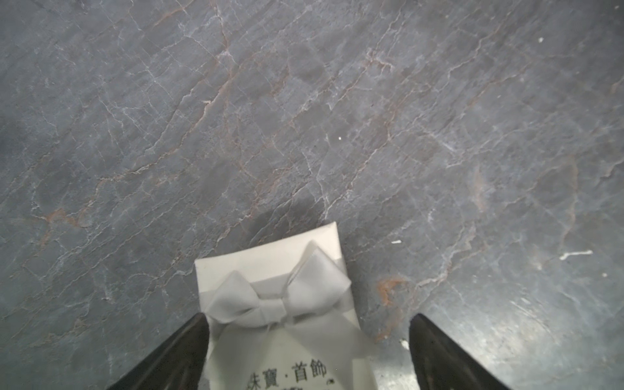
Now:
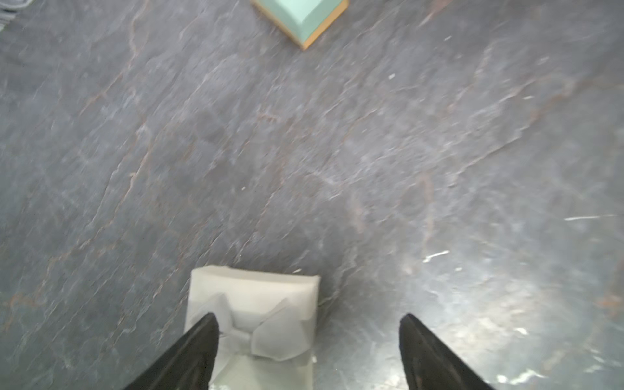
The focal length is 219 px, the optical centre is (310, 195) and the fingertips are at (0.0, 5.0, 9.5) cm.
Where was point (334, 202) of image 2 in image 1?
[452, 172]
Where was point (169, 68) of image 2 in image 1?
out of view
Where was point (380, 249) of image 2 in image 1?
[504, 235]
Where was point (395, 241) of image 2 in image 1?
[524, 228]
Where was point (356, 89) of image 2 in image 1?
[493, 48]
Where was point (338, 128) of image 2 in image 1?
[466, 88]
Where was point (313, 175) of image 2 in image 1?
[429, 137]
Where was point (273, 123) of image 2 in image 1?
[385, 71]
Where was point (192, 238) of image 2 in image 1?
[271, 184]
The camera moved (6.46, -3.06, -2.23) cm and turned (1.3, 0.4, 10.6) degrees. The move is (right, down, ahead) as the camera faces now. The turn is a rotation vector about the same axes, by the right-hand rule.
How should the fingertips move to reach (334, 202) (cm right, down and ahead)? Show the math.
Same point in image 1: (452, 172)
Lens distortion: small
Without the rotation = (452, 172) rotated by (-1.3, -0.4, -10.6) degrees = (443, 152)
Disparity in x = 443 - 334 = 109 px
Pixels from centre = 443 - 310 = 133 px
Depth = (focal length × move right - pixels from centre × move ahead) / disparity = (219 × 6.46 - 133 × (-2.23)) / 109 = (1414.74 - (-296.59)) / 109 = 1711.33 / 109 = 15.7 cm
Right of the camera = (x - centre x) × depth / focal length = (334 - 310) × 15.7 / 219 = 1.7 cm
Down from the camera = (y - centre y) × depth / focal length = (202 - 195) × 15.7 / 219 = 0.5 cm
Offset = (right, down, depth) - fingertips = (1.7, 0.5, 15.7) - (0.0, 5.0, 9.5) = (1.7, -4.5, 6.2) cm
Would closing now pinch that exact spot? no
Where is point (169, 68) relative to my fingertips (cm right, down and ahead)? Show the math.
Same point in image 1: out of view, so can't triangulate
Depth ≈ 20.2 cm
Right of the camera ≈ -13.0 cm
Down from the camera ≈ -11.1 cm
Offset = (right, down, depth) - fingertips = (-13.0, -11.1, 20.2) - (0.0, 5.0, 9.5) = (-13.0, -16.1, 10.7) cm
Would closing now pinch that exact spot? no
